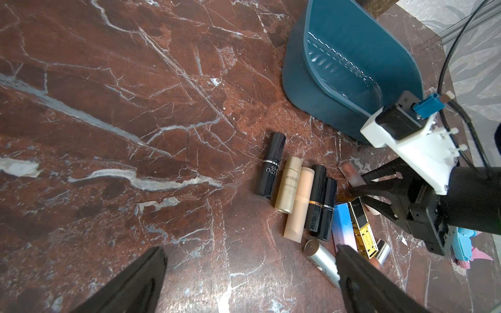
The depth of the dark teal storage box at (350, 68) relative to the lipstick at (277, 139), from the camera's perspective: farther.
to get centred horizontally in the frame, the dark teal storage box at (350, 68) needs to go left.
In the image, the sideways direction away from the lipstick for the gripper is left.
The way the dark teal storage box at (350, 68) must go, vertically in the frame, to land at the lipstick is down.
